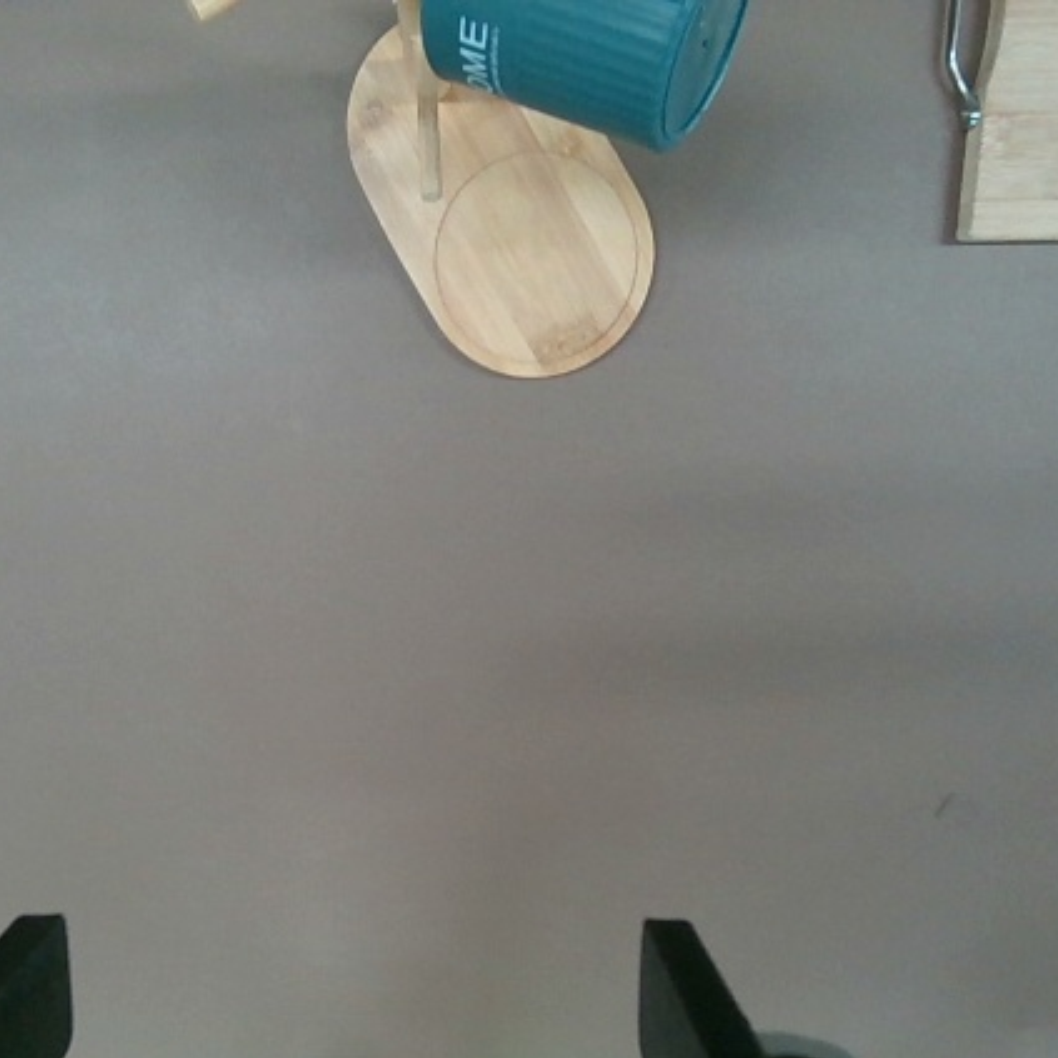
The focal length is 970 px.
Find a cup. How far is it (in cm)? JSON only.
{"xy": [584, 66], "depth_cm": 33.6}
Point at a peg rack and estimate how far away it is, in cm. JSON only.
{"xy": [518, 238], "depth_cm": 56.8}
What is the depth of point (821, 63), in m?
0.550
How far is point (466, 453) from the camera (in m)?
0.606
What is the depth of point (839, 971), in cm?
67.7
